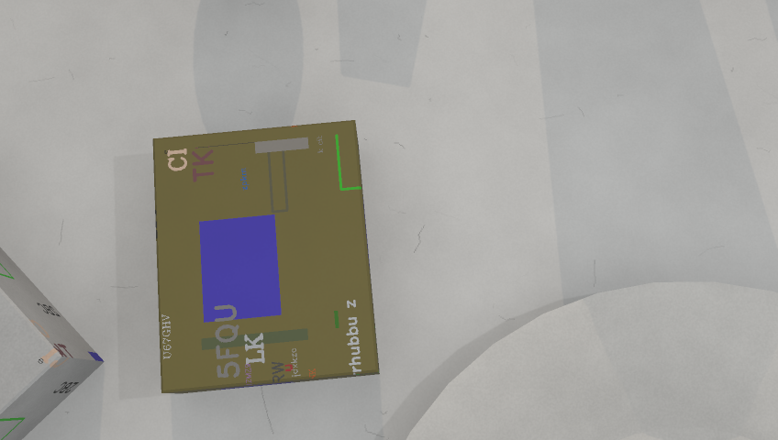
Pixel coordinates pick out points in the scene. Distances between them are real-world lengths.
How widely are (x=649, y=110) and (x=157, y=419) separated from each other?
0.22m

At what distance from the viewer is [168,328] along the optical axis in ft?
0.87

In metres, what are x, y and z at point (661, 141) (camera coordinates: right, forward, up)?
(0.105, 0.308, 0.030)

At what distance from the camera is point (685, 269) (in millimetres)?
298

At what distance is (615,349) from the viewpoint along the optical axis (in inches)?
10.96

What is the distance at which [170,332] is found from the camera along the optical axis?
265 mm

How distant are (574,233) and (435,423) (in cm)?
9.0

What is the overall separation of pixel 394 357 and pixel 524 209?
7.4 centimetres

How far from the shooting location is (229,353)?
0.26m

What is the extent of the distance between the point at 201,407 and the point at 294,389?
0.03m

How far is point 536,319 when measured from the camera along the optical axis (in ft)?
0.91

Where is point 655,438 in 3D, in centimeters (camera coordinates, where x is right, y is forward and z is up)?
(9.4, 28.1, -7.7)

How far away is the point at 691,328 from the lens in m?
0.28

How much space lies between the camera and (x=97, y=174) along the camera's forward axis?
1.005 feet

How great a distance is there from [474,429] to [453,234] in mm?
72

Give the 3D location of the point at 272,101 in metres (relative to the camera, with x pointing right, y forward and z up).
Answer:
(-0.045, 0.313, 0.047)

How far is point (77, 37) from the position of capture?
31.9 cm

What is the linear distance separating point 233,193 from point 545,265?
0.12 meters
